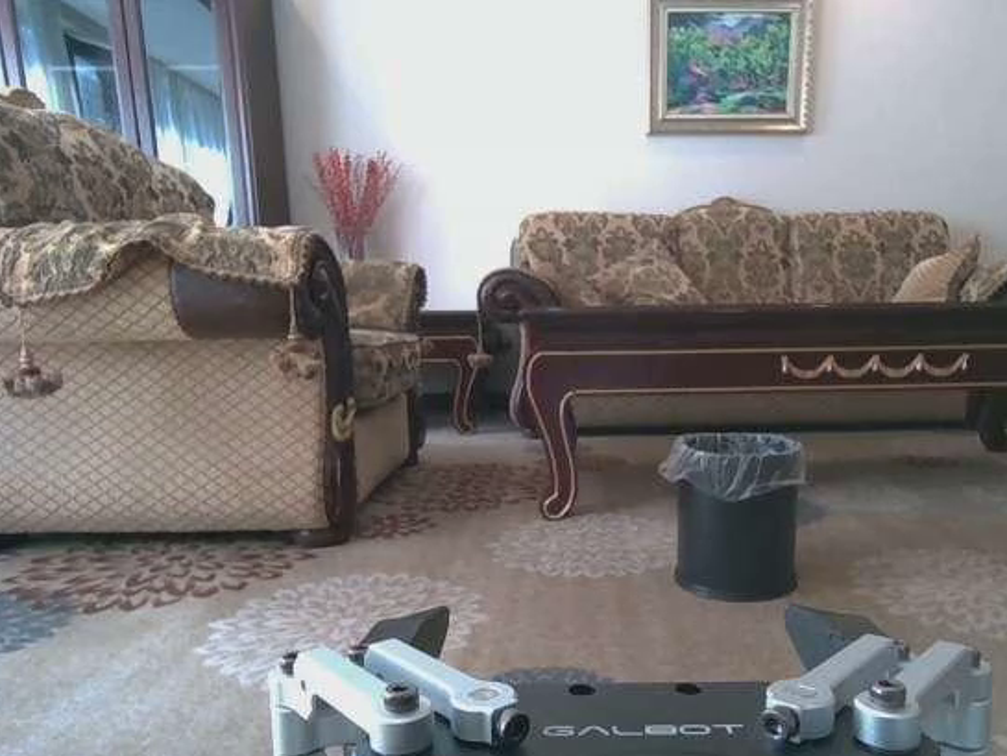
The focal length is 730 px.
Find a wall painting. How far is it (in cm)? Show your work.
Position in the image: (730, 69)
Endpoints: (651, 67), (812, 67)
Apparent size = 812 - 651 = 161 px
Physical size ~ 78.2 cm
Depth = focal length * physical size / apparent size = 730 * 78.2 / 161 = 354.6 cm
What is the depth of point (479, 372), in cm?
299.4
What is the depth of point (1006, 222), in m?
3.685
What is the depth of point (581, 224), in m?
3.364
